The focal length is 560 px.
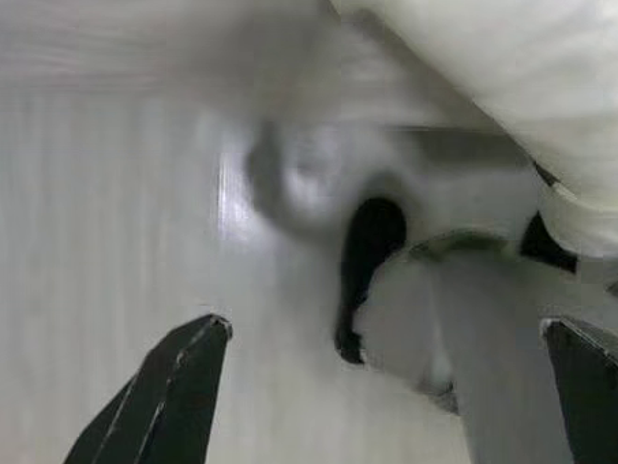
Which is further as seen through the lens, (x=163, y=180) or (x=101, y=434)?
(x=163, y=180)

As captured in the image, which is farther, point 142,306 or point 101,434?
point 142,306

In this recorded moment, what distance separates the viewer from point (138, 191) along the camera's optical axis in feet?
2.042

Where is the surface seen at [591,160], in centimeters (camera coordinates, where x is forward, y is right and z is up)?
(20.3, 10.7, 2.7)

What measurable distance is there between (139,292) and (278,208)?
7.16 inches

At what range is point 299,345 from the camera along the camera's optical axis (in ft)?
2.139

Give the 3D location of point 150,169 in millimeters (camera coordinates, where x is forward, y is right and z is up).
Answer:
(620, -171, 68)

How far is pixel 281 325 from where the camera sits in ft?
2.124

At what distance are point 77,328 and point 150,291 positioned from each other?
0.091 meters

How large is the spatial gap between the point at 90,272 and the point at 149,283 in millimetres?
64

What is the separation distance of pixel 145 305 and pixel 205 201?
0.135 meters

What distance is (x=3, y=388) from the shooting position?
25.16 inches

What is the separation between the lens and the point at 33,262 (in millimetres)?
625

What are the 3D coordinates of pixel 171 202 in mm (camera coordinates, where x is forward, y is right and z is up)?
(625, -150, 32)

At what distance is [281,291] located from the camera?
64.2 cm

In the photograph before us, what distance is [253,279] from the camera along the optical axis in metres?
0.639

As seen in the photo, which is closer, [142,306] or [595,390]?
[595,390]

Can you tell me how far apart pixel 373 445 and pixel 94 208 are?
42.5 cm

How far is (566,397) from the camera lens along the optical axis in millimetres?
96

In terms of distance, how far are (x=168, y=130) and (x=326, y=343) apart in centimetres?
29.9

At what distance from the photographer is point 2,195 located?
24.22 inches
